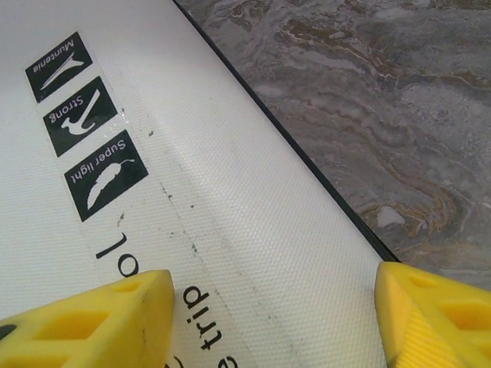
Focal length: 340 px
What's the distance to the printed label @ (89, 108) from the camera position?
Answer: Maybe 133 millimeters.
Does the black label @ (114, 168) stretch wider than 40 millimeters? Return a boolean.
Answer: false
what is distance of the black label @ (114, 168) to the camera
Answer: Estimated at 121 millimeters.
